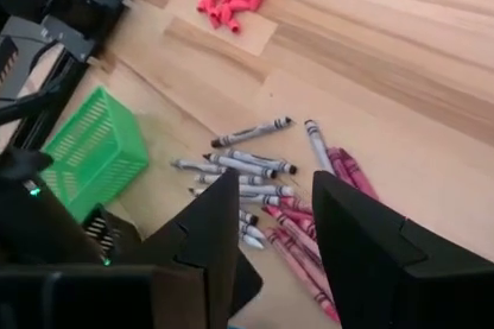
gripper aim correction toward the pink crayon at column 321, row 298 (m; positive means right and up) = (+0.048, -0.170)
the red crayon at column 334, row 152 left-right relation to gripper = right
side offset from the gripper to the grey-white crayon at column 312, row 130 (m; use signs: + is right) = +0.051
forward reach from the jaw tips to the grey-white crayon at column 312, row 130 (m) = 0.221
